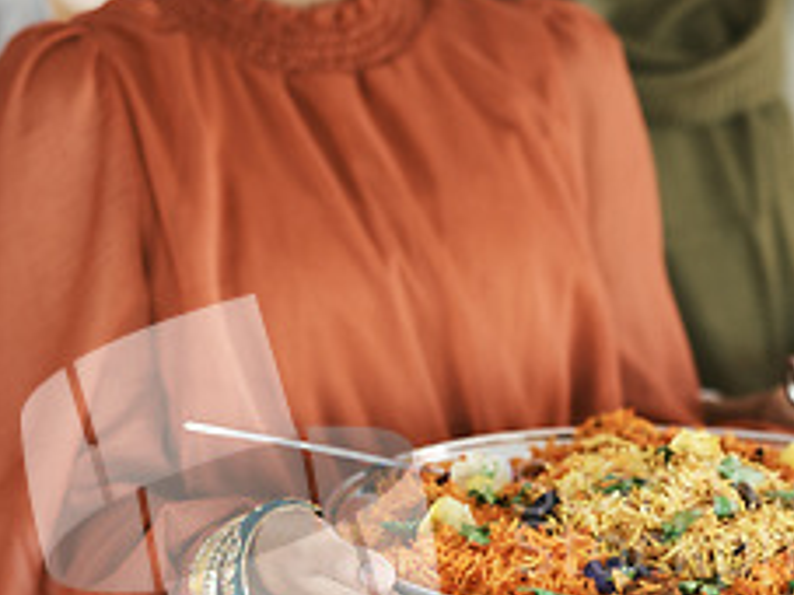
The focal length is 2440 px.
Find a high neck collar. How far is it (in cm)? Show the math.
Pixel: (295, 26)
Opposite edges: (159, 1), (417, 29)
Size in pixels = sqrt((417 - 159)^2 + (29 - 1)^2) = 260 px
True size ≈ 14.9 cm
Depth = focal length * true size / size in pixels = 2440 * 14.9 / 260 = 139.8 cm
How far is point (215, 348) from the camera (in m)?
1.333
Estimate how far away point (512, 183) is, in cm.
142.8
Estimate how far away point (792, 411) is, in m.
1.538
